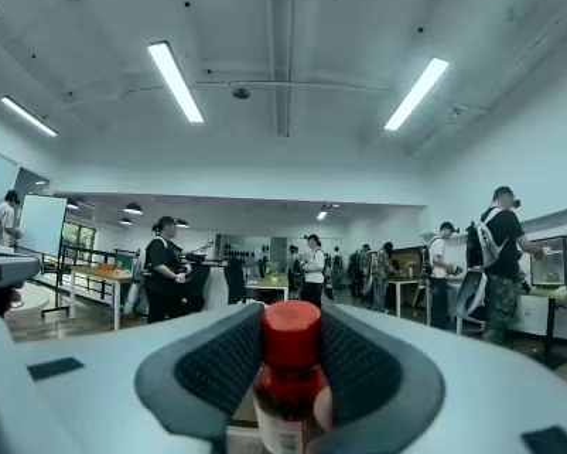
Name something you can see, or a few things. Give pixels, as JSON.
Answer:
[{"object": "small bottle", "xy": [291, 388]}]

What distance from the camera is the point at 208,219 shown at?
5.941 metres

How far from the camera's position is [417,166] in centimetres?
360.8

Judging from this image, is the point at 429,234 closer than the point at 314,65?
No

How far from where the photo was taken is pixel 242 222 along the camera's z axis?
5.952 metres

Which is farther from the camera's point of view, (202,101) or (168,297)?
(202,101)

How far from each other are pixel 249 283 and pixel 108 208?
5499 mm

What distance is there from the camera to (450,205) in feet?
9.936

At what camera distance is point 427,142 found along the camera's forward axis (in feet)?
9.883

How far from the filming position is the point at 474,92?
1936 mm

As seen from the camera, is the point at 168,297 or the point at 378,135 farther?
the point at 378,135

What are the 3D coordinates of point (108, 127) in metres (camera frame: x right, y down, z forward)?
(-3.916, -2.055, 3.683)

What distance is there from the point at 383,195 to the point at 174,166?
3.849 meters

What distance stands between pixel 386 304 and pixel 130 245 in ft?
24.194

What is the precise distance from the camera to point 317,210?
6020 mm

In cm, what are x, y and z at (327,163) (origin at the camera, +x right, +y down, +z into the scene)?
(77.7, -112.6, 362.0)

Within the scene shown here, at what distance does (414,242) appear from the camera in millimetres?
4296

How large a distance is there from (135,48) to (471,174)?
16.832ft
